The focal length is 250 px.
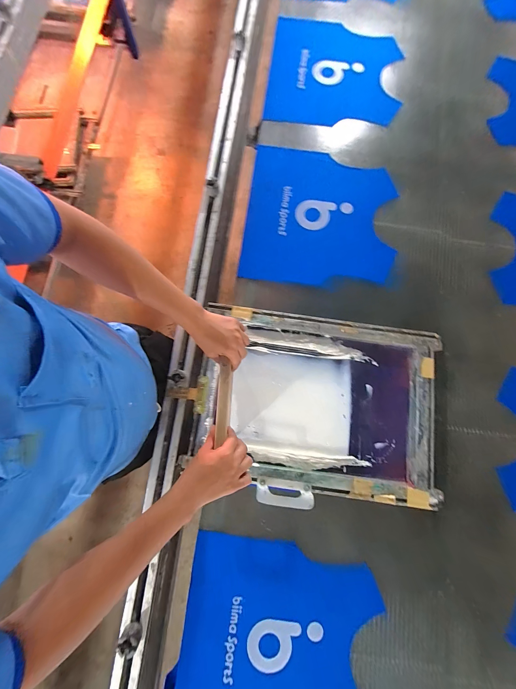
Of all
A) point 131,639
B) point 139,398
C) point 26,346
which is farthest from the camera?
point 131,639

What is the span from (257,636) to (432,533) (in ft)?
1.42

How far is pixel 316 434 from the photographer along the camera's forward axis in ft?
1.96

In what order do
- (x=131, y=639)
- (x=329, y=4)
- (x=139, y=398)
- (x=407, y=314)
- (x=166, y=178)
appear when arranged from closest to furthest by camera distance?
1. (x=139, y=398)
2. (x=131, y=639)
3. (x=407, y=314)
4. (x=329, y=4)
5. (x=166, y=178)

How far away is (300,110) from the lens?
2.593ft

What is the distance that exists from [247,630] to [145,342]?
0.64 m

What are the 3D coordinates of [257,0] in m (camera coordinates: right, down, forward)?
(-0.001, -1.138, 0.841)

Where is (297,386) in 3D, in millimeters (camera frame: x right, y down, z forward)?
(98, 104, 626)

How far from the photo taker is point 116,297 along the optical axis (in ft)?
4.53

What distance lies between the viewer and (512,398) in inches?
24.89

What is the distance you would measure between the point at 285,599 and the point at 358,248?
0.85 m

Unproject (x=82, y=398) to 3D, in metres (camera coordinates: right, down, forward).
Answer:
(-0.194, 0.060, 0.280)

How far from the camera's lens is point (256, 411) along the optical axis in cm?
61.5

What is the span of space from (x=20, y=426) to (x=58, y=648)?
0.986ft

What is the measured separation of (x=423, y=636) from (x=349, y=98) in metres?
1.41

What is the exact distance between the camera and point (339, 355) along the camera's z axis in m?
0.63

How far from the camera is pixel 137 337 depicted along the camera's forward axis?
1.792 feet

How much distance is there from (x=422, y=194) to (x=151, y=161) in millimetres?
1790

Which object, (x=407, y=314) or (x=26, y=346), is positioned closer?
(x=26, y=346)

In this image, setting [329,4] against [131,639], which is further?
[329,4]

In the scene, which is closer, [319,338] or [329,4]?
[319,338]

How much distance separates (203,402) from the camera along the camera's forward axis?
1.918ft

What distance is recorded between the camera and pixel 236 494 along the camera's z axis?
0.59m
